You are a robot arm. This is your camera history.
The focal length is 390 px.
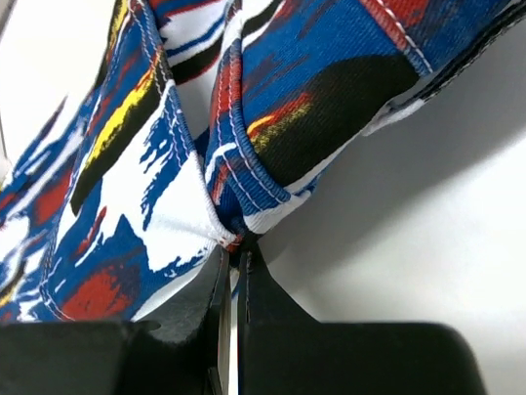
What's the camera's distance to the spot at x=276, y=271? 18.4 cm
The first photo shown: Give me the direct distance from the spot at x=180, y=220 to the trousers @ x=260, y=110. 5.4 cm
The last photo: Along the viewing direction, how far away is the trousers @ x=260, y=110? 10.6 cm
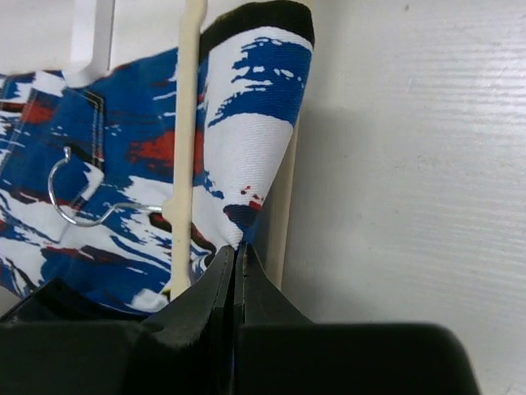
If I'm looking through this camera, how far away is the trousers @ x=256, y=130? 15.1 cm
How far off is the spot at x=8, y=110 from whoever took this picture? 37.1 cm
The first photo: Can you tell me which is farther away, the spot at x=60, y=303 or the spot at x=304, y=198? The spot at x=60, y=303
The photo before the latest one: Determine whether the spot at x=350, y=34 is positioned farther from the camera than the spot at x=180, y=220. No
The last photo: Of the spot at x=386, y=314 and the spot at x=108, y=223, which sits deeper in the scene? The spot at x=108, y=223
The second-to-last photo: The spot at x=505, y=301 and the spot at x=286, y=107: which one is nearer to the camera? The spot at x=286, y=107
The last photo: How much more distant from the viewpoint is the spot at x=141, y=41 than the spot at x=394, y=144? 10.8 cm
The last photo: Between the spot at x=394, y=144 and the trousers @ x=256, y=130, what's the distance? 10.4 cm
